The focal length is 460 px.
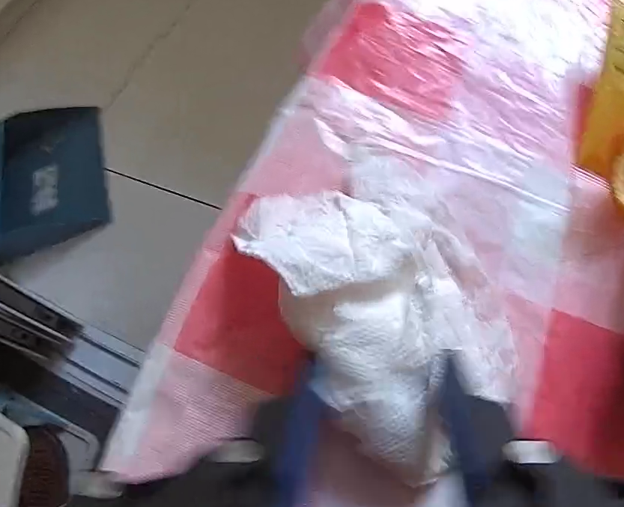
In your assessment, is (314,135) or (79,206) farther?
(79,206)

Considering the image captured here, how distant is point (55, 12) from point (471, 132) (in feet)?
3.644

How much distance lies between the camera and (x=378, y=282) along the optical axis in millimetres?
121

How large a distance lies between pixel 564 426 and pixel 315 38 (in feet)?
1.162

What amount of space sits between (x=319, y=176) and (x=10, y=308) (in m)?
0.463

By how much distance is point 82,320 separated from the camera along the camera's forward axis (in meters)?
0.590

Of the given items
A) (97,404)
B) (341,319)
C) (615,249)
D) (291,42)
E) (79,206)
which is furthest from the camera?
(291,42)

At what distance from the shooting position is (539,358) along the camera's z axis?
0.433ft

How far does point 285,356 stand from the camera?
0.436ft

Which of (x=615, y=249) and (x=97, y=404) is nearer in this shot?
(x=615, y=249)

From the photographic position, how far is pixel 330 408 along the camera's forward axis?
0.115 meters

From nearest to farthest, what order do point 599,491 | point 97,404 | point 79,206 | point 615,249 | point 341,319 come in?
point 599,491
point 341,319
point 615,249
point 97,404
point 79,206

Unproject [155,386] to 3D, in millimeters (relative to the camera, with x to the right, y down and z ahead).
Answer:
(-48, 39, 130)

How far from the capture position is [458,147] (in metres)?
0.161

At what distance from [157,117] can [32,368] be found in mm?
443

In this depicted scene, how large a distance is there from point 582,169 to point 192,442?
17.0 cm

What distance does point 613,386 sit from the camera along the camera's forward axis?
0.127 metres

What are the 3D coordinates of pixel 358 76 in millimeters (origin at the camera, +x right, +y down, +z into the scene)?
(17, -70, 173)

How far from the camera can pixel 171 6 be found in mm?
843

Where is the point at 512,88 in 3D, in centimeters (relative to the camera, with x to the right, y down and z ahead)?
(8.2, -7.0, 17.2)

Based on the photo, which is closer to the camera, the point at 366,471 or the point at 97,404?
the point at 366,471

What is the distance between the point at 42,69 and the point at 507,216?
989 mm

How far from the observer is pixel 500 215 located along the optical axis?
0.495ft
